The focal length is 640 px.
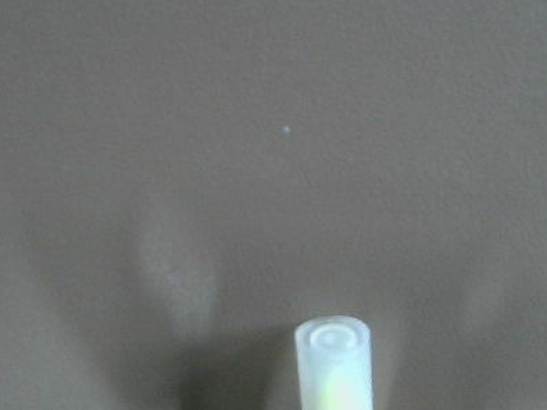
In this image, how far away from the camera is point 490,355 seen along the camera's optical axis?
0.150 meters

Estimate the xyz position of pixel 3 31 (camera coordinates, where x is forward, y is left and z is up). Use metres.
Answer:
(0.119, 0.051, 0.033)

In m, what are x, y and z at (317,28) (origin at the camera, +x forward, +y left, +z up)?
(0.122, -0.008, 0.034)

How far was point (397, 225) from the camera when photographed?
5.40 inches

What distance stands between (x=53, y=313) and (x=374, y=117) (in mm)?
81

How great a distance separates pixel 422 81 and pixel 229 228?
0.049m

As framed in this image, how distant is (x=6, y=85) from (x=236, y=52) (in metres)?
0.045

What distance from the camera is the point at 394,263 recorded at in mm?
140

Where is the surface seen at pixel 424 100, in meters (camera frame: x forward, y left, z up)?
(0.128, -0.030, 0.021)

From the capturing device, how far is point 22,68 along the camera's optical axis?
0.400ft

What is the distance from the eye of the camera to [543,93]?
0.128m

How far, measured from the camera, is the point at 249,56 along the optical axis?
123 millimetres

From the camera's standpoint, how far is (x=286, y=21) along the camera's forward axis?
121mm

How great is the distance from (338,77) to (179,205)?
0.136 ft

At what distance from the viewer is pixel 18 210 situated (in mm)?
132

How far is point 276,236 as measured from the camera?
13.7 centimetres

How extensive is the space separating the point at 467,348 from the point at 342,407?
3.3cm

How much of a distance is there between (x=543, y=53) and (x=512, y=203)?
0.102 feet
